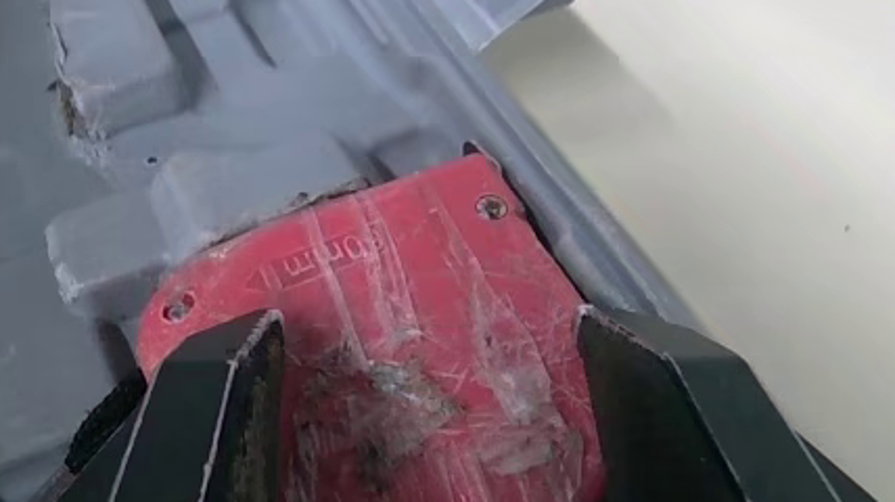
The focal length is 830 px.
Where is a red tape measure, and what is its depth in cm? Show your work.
Location: (381, 323)
Endpoints: (283, 457), (577, 294)
Size in pixels = √((577 − 283)² + (457 − 294)²) = 336 px
True size ≈ 4.3 cm
Distance = focal length × true size ÷ size in pixels = 830 × 4.3 ÷ 336 = 10.6 cm
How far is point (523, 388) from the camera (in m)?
0.099
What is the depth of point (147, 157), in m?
0.131
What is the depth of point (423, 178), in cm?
11.5
